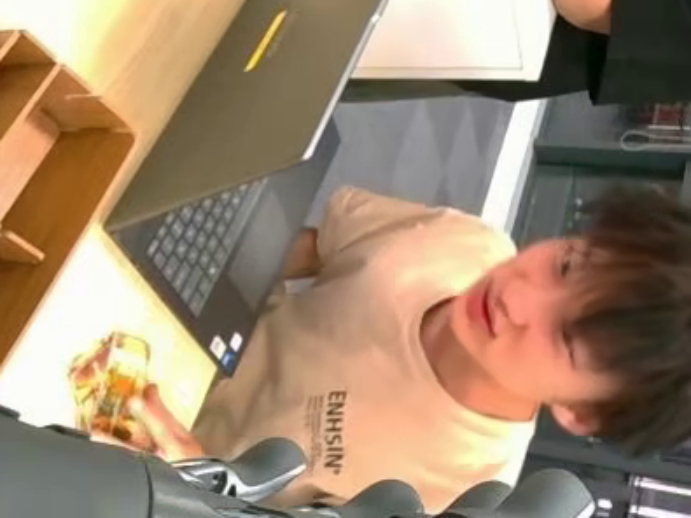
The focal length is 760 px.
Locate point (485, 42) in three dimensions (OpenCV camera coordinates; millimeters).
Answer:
(159, -243, 859)

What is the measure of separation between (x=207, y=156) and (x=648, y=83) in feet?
1.976

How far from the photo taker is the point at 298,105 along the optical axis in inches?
19.57

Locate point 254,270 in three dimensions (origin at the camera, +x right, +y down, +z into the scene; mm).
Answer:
(-92, 12, 783)

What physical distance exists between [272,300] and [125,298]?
0.692ft

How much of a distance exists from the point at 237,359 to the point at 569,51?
0.551 metres

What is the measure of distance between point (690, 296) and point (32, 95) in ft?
1.379

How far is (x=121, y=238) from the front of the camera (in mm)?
619

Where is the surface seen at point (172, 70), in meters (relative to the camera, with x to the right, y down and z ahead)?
(-0.143, -0.155, 0.643)

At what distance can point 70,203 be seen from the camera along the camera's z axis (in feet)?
1.409

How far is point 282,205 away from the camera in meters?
0.817

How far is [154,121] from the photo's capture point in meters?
0.632

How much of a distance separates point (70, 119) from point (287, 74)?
0.153 m

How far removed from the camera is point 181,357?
712 millimetres

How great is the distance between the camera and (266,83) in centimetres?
55.9

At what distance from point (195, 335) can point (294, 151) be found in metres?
0.306

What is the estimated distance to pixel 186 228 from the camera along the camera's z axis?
2.248ft

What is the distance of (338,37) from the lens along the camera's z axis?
0.523m
